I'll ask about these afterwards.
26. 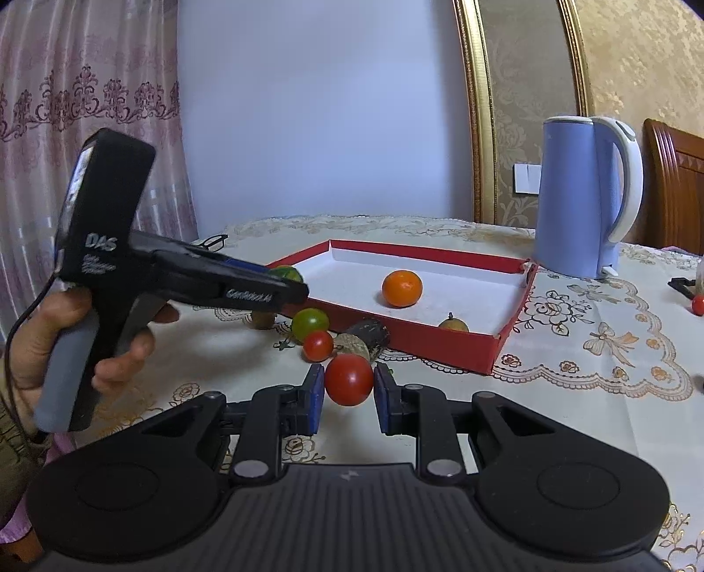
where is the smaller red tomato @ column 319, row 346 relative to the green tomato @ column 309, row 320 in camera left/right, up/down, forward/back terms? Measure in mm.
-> 12 millimeters to the right, 19 millimeters down, 29 millimeters back
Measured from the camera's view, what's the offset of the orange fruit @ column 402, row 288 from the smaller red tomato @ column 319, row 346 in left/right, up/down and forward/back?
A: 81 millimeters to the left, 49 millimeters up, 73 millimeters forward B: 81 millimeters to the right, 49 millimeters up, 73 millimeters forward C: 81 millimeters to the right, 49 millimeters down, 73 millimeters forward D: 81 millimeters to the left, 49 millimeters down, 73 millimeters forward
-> B
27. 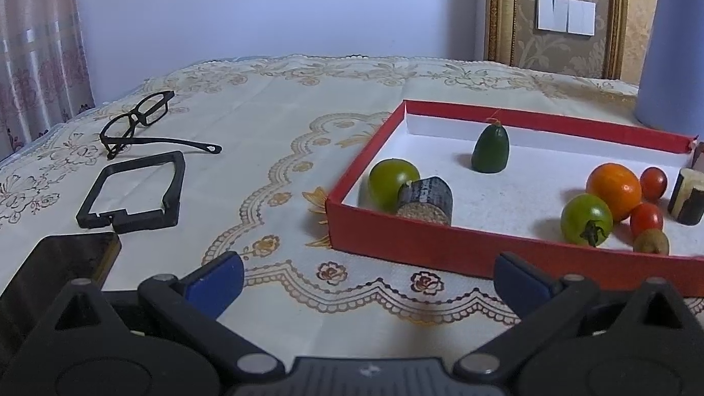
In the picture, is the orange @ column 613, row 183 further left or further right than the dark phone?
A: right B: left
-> A
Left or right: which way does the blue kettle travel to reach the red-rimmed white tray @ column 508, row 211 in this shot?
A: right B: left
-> B
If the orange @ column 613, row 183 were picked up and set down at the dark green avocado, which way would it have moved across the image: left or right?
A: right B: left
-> B
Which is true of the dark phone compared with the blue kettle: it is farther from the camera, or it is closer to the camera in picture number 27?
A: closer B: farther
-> A
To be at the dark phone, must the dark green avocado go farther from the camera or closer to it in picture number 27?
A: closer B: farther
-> A
